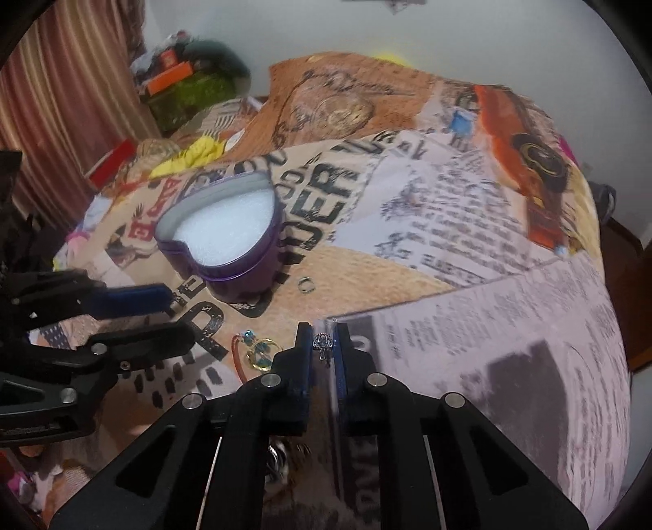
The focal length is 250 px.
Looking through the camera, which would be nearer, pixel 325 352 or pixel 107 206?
pixel 325 352

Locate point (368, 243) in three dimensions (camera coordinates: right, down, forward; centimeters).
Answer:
(3.6, -1.9, 17.6)

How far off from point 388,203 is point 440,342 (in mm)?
117

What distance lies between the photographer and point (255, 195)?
0.619 feet

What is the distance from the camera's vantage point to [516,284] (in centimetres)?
13.6

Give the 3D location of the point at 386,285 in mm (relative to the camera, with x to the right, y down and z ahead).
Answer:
(43, 10, 153)

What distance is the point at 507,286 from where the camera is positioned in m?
0.14

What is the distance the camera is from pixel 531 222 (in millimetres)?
159

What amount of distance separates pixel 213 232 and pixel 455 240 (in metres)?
0.17

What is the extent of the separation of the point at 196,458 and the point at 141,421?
8.8cm

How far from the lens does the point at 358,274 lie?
161 mm

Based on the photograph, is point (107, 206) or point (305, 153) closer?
point (305, 153)

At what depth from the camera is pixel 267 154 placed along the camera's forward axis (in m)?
0.29

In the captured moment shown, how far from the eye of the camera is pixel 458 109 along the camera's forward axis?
1.354 feet

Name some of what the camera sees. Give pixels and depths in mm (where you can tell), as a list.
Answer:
- striped curtain [69,94]
- small silver ornate ring [323,343]
- purple heart-shaped tin [228,261]: 140 mm
- plain small ring [305,284]

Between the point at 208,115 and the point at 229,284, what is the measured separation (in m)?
1.09

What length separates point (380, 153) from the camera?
237 millimetres

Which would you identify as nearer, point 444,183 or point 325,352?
point 325,352
